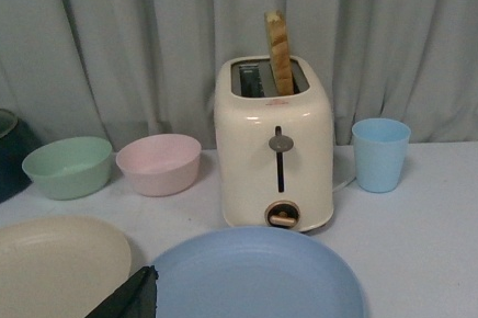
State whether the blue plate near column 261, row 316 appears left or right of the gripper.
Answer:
left
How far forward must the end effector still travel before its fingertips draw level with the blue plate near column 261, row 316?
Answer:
around 0.211 m
